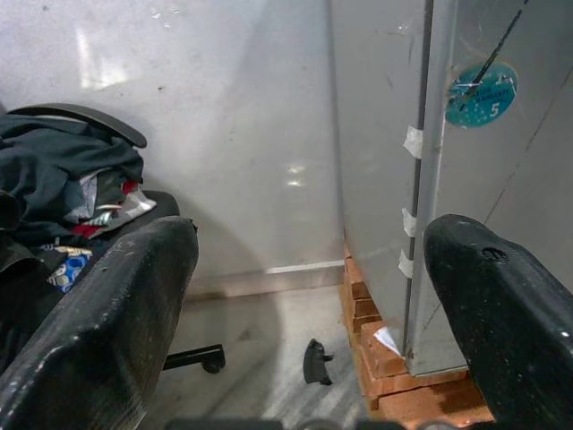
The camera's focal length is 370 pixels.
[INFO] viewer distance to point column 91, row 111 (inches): 31.1
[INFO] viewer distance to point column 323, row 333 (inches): 40.1
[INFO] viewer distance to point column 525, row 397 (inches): 2.5
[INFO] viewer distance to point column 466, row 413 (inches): 28.7
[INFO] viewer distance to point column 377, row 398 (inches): 30.6
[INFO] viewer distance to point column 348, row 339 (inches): 38.8
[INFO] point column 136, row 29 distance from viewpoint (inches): 30.8
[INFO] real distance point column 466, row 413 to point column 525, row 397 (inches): 32.4
